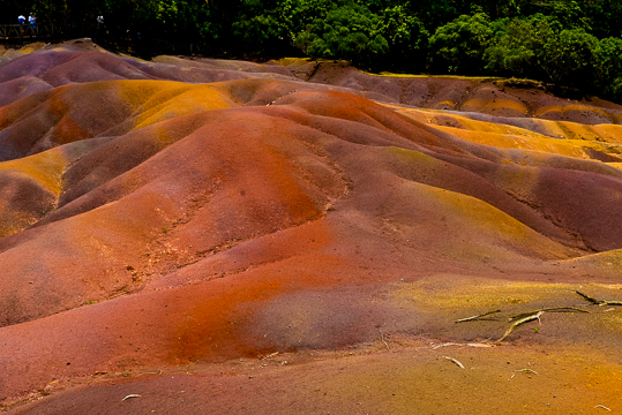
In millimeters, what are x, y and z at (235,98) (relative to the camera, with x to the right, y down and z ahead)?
(-4794, -7014, 38145)

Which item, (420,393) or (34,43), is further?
(34,43)

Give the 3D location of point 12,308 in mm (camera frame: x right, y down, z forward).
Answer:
(-8057, 2665, 16736)

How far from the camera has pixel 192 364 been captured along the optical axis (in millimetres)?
13017

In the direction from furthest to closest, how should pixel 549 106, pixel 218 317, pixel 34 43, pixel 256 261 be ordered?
1. pixel 34 43
2. pixel 549 106
3. pixel 256 261
4. pixel 218 317

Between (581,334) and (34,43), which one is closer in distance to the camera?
(581,334)

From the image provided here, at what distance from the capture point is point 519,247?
2021 cm

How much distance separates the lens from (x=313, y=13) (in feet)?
230

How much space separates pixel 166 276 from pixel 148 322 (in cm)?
420

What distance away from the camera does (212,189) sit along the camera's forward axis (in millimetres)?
22641

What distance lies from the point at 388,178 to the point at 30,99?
24.2 metres

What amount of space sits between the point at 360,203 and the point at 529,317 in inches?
407

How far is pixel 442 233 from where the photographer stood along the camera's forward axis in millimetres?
20011

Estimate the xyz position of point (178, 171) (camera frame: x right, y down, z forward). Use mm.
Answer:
(-5135, -1452, 23415)

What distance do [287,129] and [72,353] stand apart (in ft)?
48.6

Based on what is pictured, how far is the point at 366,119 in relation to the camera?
102ft

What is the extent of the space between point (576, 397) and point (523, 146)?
27.3 meters

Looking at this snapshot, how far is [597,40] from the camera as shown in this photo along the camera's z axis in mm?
54697

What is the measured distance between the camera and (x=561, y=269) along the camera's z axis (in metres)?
17.5

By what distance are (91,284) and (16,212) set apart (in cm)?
864

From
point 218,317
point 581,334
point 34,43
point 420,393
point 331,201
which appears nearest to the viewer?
point 420,393

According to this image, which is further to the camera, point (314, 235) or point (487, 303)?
point (314, 235)

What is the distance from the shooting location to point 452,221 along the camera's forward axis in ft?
67.4
